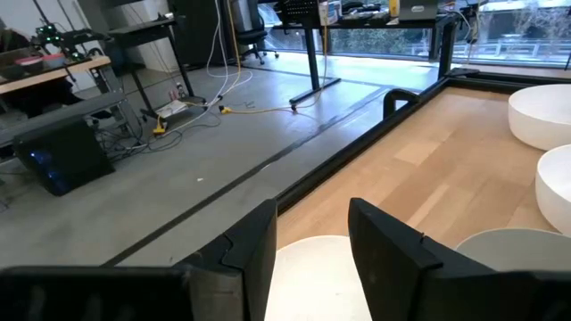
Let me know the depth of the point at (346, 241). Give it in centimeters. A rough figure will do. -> Roughly 31 centimeters from the viewpoint.
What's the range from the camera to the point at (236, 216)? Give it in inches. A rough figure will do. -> About 69 inches from the camera.
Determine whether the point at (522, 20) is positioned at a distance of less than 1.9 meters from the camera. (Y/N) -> N.
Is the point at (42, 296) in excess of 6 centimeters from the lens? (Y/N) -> N.
